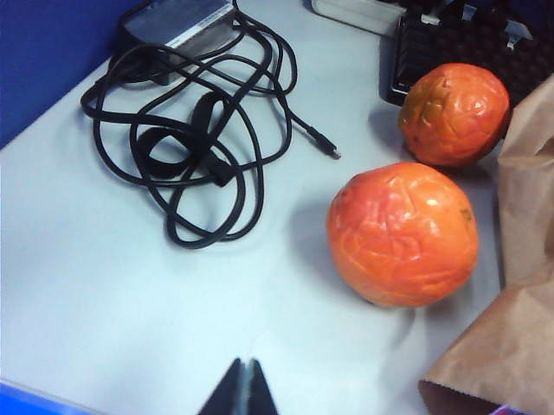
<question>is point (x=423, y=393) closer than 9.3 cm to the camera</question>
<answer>No.</answer>
